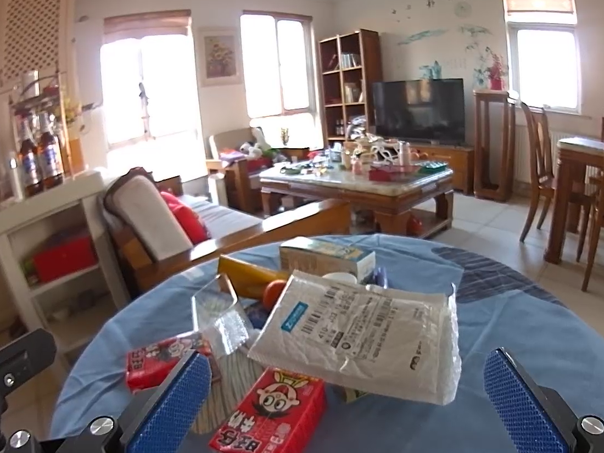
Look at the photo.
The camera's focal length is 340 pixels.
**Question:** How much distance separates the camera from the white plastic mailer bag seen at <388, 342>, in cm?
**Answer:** approximately 25.6 centimetres

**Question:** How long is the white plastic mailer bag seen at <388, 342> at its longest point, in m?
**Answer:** approximately 0.155 metres

